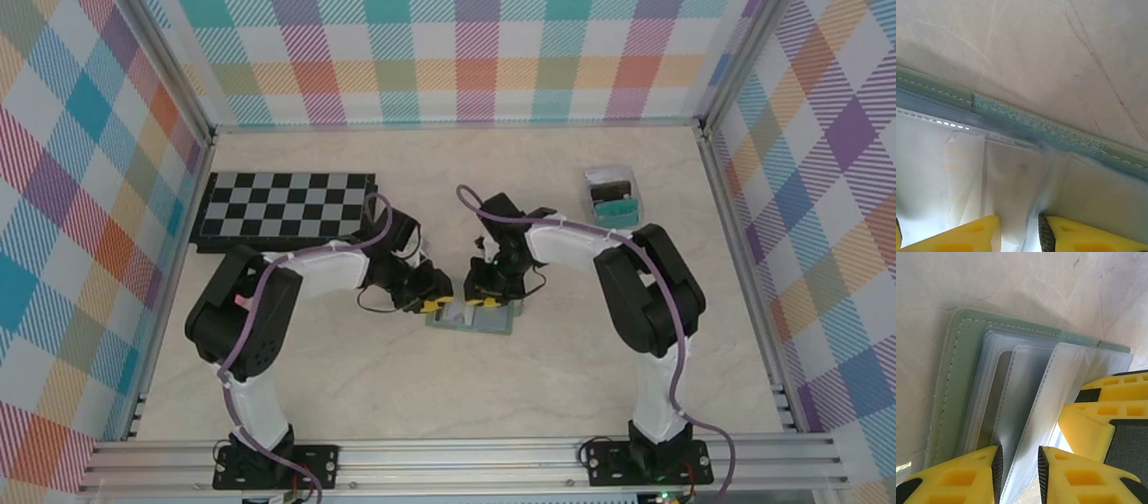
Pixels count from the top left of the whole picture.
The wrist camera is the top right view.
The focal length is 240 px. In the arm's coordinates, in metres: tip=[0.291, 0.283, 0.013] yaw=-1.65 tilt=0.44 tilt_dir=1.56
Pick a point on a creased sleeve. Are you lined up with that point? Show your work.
Creased sleeve: at (1017, 172)
Spot straight below the gripper: (1024, 227)
Error right in the image ≈ -0.001 m
Error up in the image ≈ 0.026 m
Image right, in the arm's axes = (cos(yaw), sin(yaw)) = (cos(-1.65), sin(-1.65)) = (-0.079, -0.997)
Image up, in the arm's axes = (-sin(yaw), cos(yaw)) = (0.997, -0.079)
Move = error right · image right + error up · image up = -0.001 · (-0.079, -0.997) + 0.026 · (0.997, -0.079) = (0.026, -0.001) m
New position = tip + move = (0.291, 0.283) + (0.026, -0.001) = (0.317, 0.282) m
Distance to move = √(0.026² + (-0.001)²) = 0.026 m
Lined up (within 0.02 m)? 0.026 ≥ 0.02, so no
